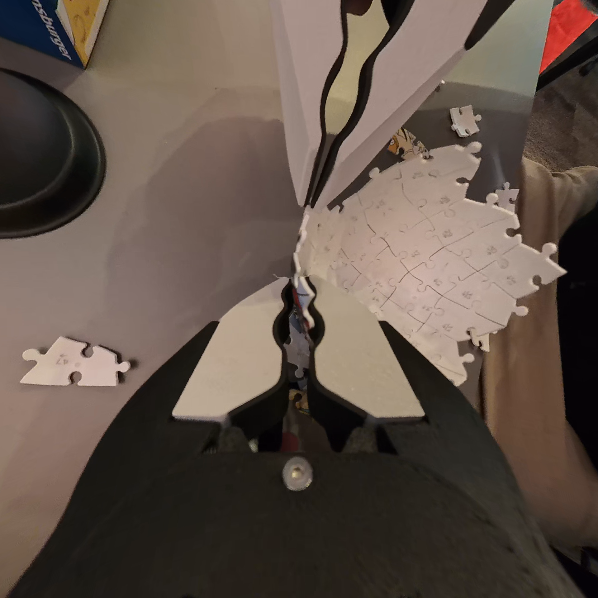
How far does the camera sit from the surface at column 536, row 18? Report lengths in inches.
11.4
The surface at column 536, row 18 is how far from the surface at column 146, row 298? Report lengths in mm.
506
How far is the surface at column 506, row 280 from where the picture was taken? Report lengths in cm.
14.4
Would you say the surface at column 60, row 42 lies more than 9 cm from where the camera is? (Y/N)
Y
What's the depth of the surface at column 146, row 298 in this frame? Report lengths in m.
0.145
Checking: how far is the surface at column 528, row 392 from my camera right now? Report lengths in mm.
240
